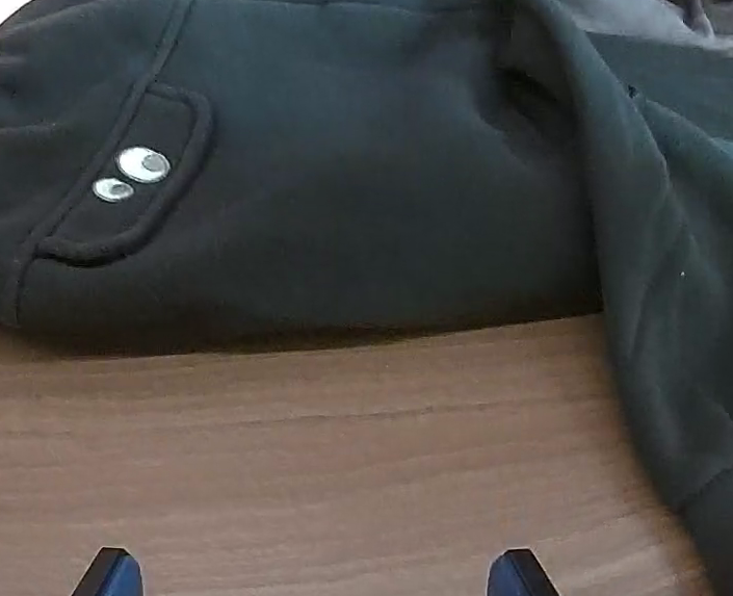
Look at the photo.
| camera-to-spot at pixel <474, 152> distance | 0.217 metres |
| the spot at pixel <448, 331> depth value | 0.223 metres |
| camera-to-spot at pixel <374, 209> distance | 0.211 metres |
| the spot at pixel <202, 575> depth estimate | 0.163 metres |
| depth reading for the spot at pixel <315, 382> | 0.206 metres |
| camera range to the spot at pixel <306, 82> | 0.246 metres |
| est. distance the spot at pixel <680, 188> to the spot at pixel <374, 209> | 0.125 metres |
